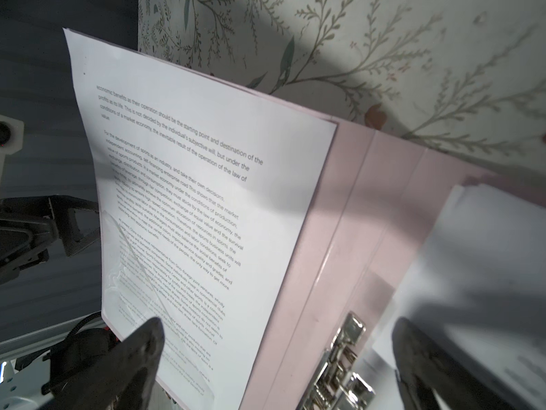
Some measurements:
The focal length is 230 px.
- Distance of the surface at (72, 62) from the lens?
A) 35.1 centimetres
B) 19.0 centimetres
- B
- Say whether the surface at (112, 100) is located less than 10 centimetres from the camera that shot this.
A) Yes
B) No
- B
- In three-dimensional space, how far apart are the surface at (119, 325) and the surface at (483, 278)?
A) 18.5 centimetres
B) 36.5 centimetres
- B
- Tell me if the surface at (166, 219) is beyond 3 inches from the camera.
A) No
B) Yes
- B
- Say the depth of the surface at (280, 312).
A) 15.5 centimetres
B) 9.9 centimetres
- A
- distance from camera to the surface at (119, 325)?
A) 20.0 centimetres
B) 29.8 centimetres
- B
